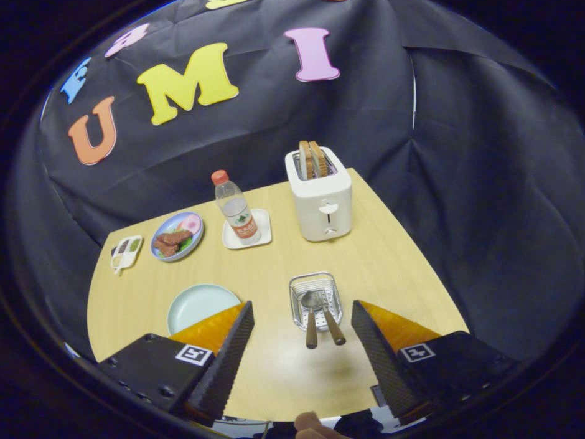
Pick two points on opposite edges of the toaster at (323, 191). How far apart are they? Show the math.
True size ≈ 11.3 cm
Opposite edges: (294, 199), (351, 185)
Size in pixels = √((351 − 294)² + (199 − 185)²) = 59 px
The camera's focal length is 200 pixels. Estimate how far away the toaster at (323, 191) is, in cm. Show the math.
Distance = focal length × true size ÷ size in pixels = 200 × 11.3 ÷ 59 = 38.3 cm
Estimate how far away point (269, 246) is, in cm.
49.2
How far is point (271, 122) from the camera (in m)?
0.646
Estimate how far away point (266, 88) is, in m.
0.544
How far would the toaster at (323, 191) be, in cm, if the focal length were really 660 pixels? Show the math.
Distance = focal length × true size ÷ size in pixels = 660 × 11.3 ÷ 59 = 126.4 cm
